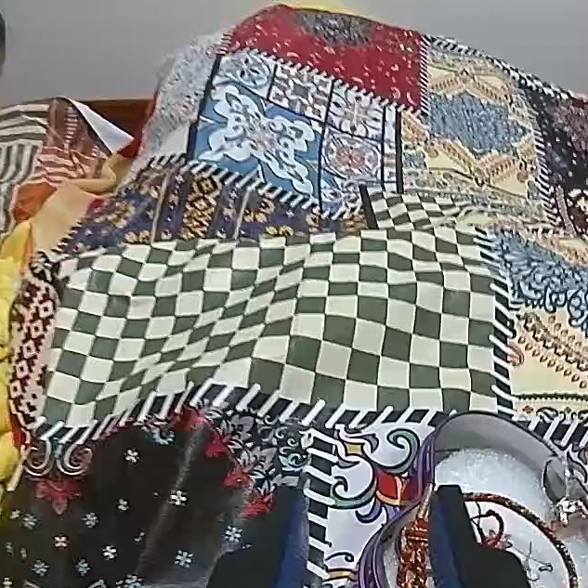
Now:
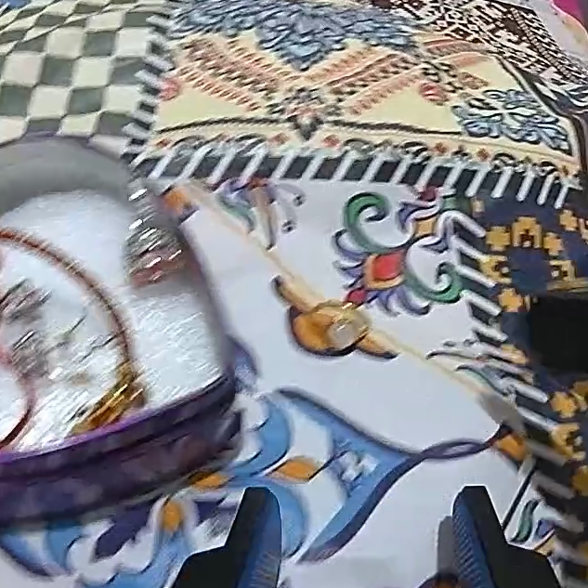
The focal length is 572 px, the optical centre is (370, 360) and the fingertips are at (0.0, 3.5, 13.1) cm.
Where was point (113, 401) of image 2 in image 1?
out of view
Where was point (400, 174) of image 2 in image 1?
out of view
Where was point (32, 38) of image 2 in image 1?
[396, 283]
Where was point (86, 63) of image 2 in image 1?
[448, 320]
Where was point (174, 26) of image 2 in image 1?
[511, 297]
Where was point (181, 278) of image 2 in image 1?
[579, 525]
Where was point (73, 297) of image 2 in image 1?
[546, 545]
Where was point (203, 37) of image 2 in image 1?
[532, 311]
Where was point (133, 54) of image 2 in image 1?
[484, 318]
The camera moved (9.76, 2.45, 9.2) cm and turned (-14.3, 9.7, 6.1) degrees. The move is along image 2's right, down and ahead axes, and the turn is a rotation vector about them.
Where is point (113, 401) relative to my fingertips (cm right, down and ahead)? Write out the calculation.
Match in image 1: out of view, so can't triangulate
Depth by eye ≈ 11.2 cm
Right of the camera ≈ -5.4 cm
Down from the camera ≈ 0.9 cm
From the fingertips = (right, down, depth) − fingertips = (-5.4, 0.9, 11.2) − (0.0, 3.5, 13.1) = (-5.4, -2.6, -1.9) cm
If I closed now, would that point be between the fingertips? no
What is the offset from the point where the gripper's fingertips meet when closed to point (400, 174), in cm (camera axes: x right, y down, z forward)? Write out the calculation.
Match in image 1: out of view, so can't triangulate
Depth by eye ≈ 19.2 cm
Right of the camera ≈ 1.0 cm
Down from the camera ≈ -6.5 cm
From the fingertips = (right, down, depth) − fingertips = (1.0, -6.5, 19.2) − (0.0, 3.5, 13.1) = (1.0, -10.0, 6.1) cm
If I closed now, would that point be between the fingertips? no
